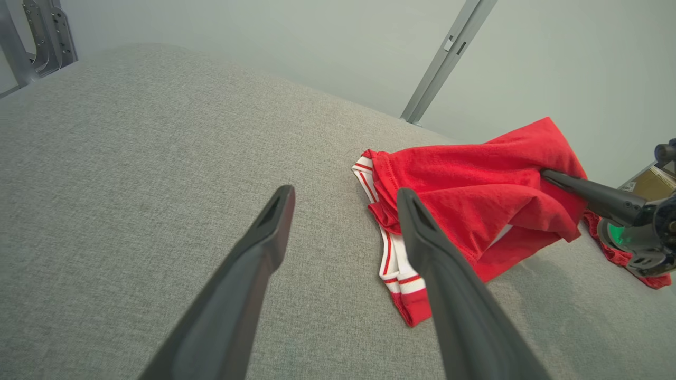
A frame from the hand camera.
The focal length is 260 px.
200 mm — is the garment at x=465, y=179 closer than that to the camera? no
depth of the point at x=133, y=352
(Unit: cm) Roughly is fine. around 14 cm
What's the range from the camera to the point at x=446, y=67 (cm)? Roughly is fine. around 68 cm
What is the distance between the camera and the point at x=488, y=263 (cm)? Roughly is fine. around 25 cm
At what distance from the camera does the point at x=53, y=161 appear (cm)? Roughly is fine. around 19 cm
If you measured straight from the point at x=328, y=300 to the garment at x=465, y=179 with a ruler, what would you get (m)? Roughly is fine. around 0.17 m
